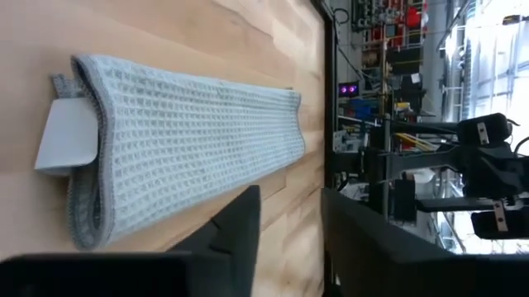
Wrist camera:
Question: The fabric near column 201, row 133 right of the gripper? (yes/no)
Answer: no

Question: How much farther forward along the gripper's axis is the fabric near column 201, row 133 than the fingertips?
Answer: 123 mm

